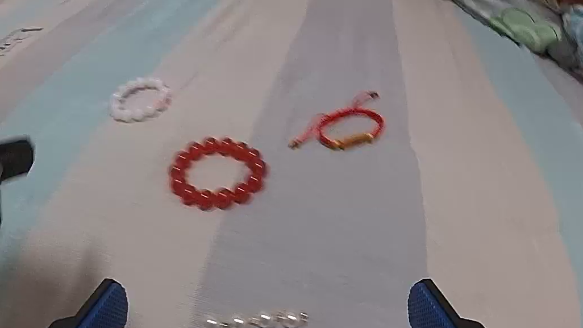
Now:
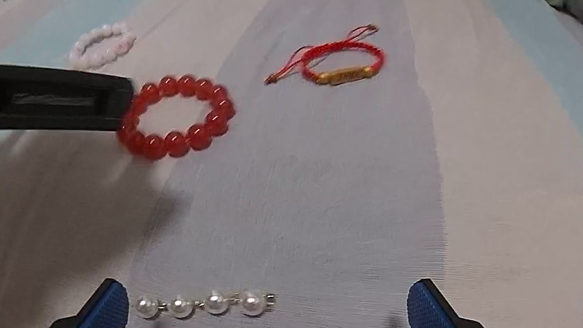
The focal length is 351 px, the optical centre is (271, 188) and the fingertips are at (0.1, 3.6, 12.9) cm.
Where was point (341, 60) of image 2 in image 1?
[349, 126]
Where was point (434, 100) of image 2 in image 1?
[423, 158]
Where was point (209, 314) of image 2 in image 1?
out of view
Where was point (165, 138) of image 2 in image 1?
[215, 193]
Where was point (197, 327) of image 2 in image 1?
out of view
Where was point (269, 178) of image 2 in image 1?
[298, 227]
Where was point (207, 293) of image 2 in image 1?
[258, 313]
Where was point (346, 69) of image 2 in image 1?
[354, 135]
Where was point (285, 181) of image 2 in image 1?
[311, 229]
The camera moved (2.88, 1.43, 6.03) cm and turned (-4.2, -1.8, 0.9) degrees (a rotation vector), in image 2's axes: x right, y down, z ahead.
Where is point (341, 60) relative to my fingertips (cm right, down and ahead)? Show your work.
Same point in image 1: (349, 126)
Lens distortion: too large to triangulate
Estimated depth: about 24.9 cm
Right of the camera: about 5.3 cm
Down from the camera: about -9.6 cm
Offset = (right, down, depth) - fingertips = (5.3, -9.6, 24.9) - (0.1, 3.6, 12.9) = (5.2, -13.2, 12.0) cm
If I closed now, would that point be between the fingertips? no
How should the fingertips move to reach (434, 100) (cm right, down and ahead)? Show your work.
Same point in image 1: (423, 158)
Lens distortion: too large to triangulate
Estimated depth: about 22.5 cm
Right of the camera: about 11.6 cm
Down from the camera: about -6.3 cm
Offset = (right, down, depth) - fingertips = (11.6, -6.3, 22.5) - (0.1, 3.6, 12.9) = (11.5, -9.9, 9.6) cm
If I closed now, would that point be between the fingertips? no
